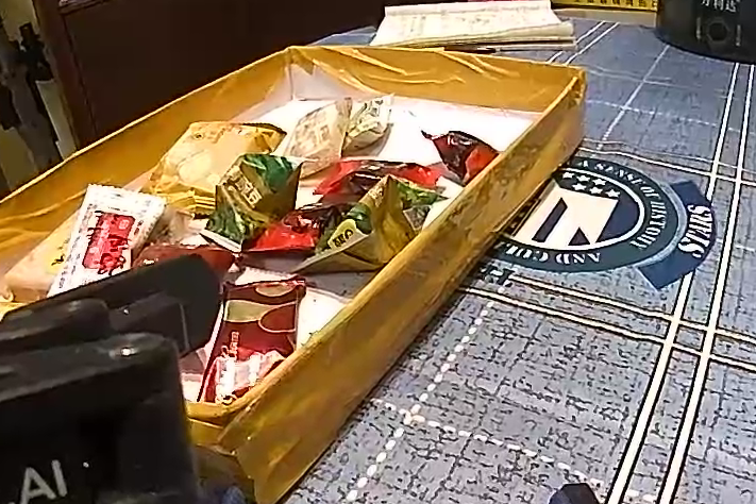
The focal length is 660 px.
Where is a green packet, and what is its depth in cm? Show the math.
Location: (384, 221)
Edges: (331, 272), (417, 186)
Apparent span = √((417 − 331)² + (272 − 186)²) = 122 px
True span ≈ 5.0 cm
Distance = focal length × true span / apparent span = 660 × 5.0 / 122 = 27.0 cm
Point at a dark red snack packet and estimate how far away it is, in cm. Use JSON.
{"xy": [349, 172], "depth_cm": 33.0}
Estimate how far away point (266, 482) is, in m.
0.179
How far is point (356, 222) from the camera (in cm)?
24.8
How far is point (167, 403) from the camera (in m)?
0.070
